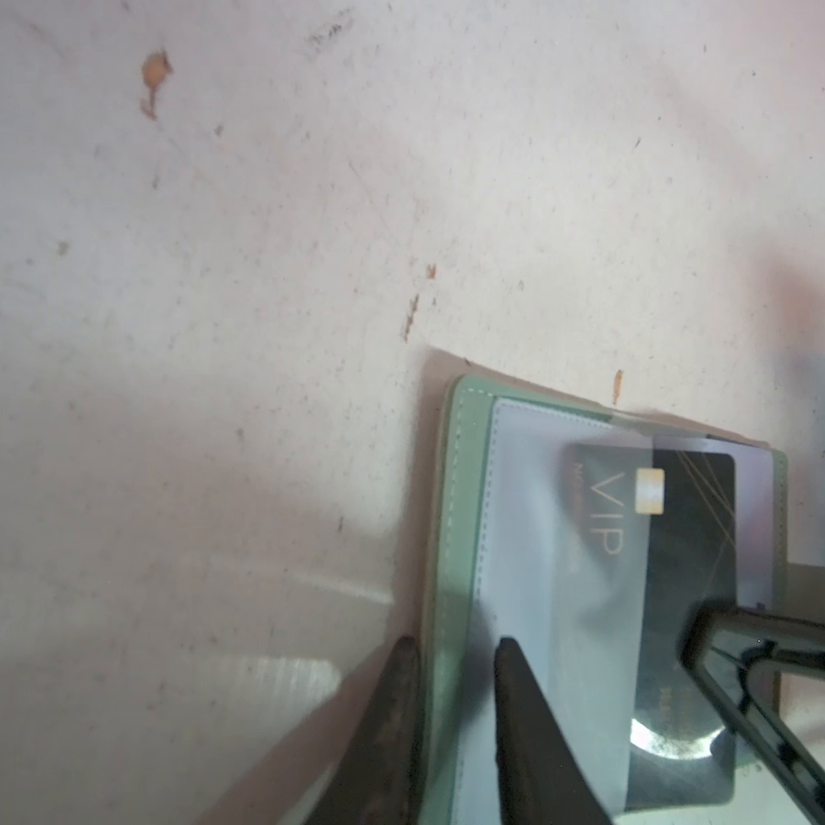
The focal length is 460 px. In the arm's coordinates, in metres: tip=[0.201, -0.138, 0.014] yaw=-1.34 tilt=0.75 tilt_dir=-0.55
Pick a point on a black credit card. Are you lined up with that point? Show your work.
Black credit card: pixel (686, 544)
Going straight down, the gripper lands at: (454, 672)
Error right in the picture ≈ 0.072 m
Error up in the picture ≈ 0.016 m
Picture right, in the arm's axes = (cos(yaw), sin(yaw)) = (cos(-1.34), sin(-1.34)) = (0.229, -0.973)
Picture up, in the arm's axes = (-sin(yaw), cos(yaw)) = (0.973, 0.229)
Move = error right · picture right + error up · picture up = 0.072 · (0.229, -0.973) + 0.016 · (0.973, 0.229) = (0.032, -0.066) m
New position = tip + move = (0.201, -0.138) + (0.032, -0.066) = (0.233, -0.204) m
Length of the move = √(0.032² + (-0.066)²) = 0.073 m
Lined up (within 0.02 m)? 0.073 ≥ 0.02, so no
